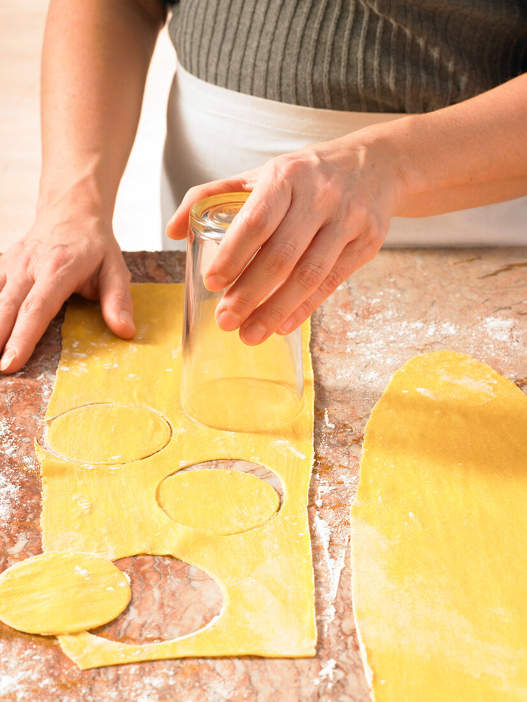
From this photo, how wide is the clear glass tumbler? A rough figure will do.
about 7 cm
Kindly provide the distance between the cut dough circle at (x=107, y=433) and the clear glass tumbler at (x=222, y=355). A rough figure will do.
about 8 cm
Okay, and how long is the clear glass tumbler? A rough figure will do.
about 14 cm
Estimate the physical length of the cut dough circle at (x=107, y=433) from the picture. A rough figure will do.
about 7 cm
